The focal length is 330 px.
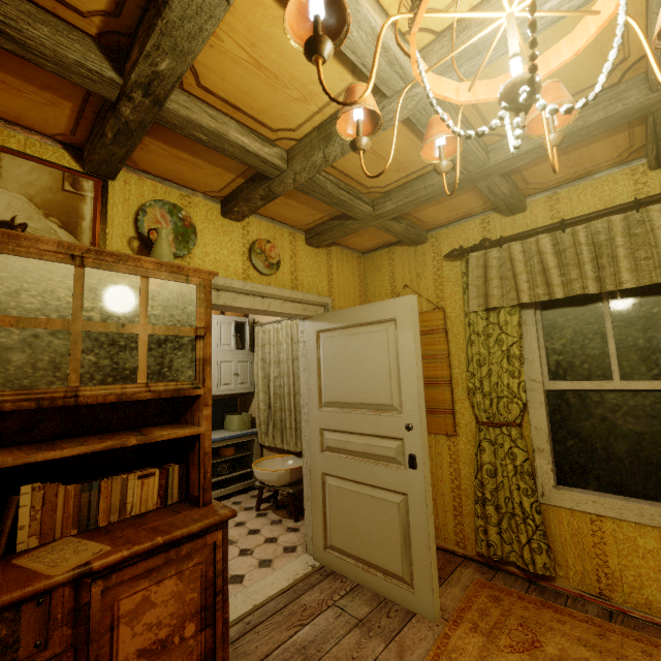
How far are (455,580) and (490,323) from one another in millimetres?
1988

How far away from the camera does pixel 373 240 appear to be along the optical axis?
338cm

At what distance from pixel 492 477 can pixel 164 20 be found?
3189mm

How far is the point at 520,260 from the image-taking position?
2471 mm

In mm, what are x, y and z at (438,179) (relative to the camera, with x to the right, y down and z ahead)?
(720, -1010, 2205)

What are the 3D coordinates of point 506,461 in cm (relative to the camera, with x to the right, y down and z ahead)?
(133, 99, 250)

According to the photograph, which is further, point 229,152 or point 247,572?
point 247,572

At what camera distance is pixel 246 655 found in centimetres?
192

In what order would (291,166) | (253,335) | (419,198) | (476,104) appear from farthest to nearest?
1. (253,335)
2. (419,198)
3. (291,166)
4. (476,104)

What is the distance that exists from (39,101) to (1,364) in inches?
49.0

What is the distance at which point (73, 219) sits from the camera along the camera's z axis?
1.80 meters

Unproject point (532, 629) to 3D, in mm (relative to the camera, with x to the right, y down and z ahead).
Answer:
(1222, 1809, 2000)

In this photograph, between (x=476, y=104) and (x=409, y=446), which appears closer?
(x=476, y=104)

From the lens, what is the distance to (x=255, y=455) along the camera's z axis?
15.4 feet

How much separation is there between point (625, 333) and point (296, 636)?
2904 mm

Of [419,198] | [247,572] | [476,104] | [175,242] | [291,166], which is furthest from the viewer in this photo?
[247,572]

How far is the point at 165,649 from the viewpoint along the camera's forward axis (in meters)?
1.38

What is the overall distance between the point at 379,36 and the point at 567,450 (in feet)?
9.19

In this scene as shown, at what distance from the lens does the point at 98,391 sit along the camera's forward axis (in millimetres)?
1419

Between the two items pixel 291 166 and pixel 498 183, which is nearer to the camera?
pixel 291 166

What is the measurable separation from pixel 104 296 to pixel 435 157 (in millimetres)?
1534

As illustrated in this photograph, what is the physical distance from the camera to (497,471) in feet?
8.41

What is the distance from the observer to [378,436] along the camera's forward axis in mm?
2445
